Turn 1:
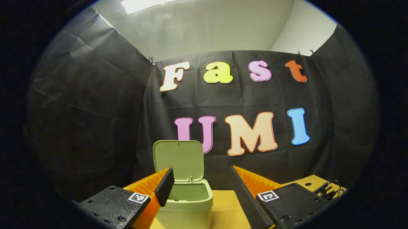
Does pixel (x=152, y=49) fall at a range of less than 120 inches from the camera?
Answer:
yes
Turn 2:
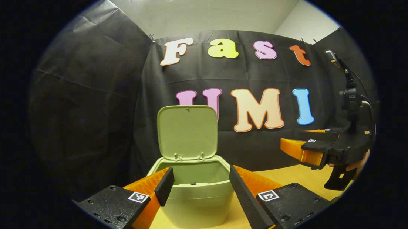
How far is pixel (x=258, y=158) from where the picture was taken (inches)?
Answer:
27.4 inches
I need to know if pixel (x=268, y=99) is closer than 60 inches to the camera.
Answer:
yes
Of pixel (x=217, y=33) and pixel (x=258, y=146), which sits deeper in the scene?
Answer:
pixel (x=217, y=33)
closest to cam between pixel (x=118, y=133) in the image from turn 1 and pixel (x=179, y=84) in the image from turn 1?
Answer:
pixel (x=118, y=133) in the image from turn 1
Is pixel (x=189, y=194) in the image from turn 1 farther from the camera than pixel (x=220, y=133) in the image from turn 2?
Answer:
no
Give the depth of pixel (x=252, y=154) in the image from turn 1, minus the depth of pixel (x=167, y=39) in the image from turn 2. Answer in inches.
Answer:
-8.0 inches
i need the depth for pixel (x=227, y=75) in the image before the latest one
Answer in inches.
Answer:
35.1 inches
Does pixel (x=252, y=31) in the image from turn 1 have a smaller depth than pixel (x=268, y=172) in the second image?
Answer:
no
